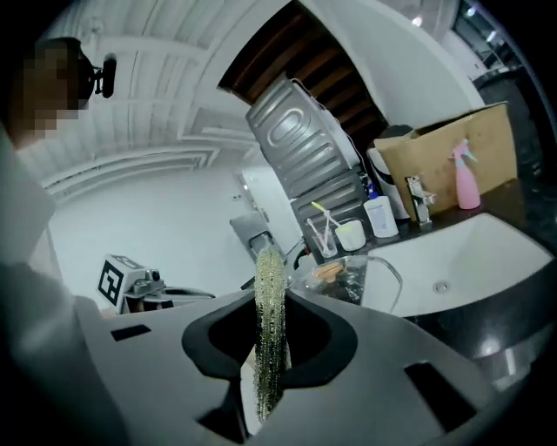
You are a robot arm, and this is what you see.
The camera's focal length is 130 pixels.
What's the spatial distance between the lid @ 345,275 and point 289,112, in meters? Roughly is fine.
About 0.98 m.
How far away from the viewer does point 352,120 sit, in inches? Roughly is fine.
About 61 in.
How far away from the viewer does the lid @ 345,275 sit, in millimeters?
About 332 mm.
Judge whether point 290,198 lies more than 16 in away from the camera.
Yes.
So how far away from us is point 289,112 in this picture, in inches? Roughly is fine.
About 29 in.
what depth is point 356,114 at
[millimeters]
About 1405 mm.
